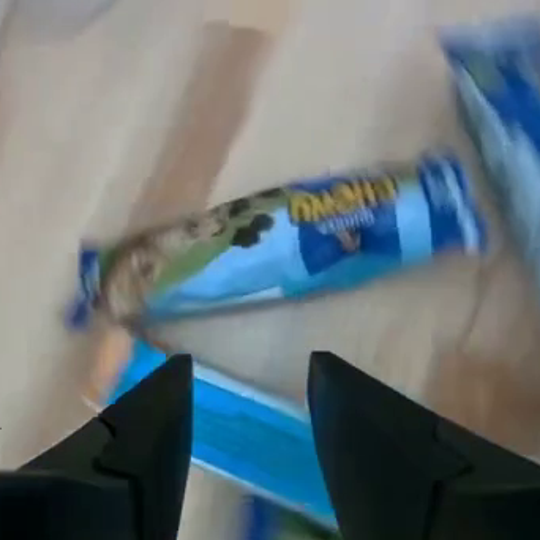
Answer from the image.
**What translation, sideways and vertical only, points the jaws at the printed bar at (283, 243)?**
1.2 centimeters to the right / 1.6 centimeters up

**How far forward must the end effector still travel before its fingertips come level with the printed bar at (283, 243)?**
Roughly 5.2 centimeters

**Check whether the end effector's approach axis comes within 2 centimeters of the light-blue bar at (243, 450). Reply YES or NO.**
NO

**How far forward is the light-blue bar at (243, 450), measured from the fingertips along where the gripper points?**
Roughly 2.7 centimeters

